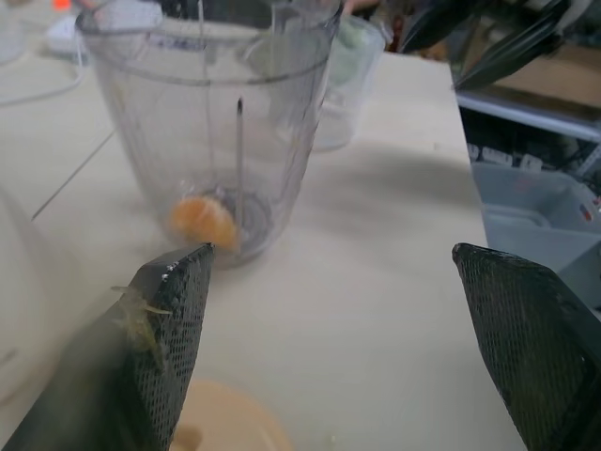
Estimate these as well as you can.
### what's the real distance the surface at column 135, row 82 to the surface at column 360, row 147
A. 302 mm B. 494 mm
A

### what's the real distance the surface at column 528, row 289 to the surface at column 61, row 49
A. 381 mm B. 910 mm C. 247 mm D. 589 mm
D

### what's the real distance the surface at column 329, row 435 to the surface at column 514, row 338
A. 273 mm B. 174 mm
B

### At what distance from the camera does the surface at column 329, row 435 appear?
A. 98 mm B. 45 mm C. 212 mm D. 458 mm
C

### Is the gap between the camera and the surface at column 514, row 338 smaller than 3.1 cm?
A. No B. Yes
A

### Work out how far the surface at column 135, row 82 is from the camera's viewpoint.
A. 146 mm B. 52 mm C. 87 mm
A

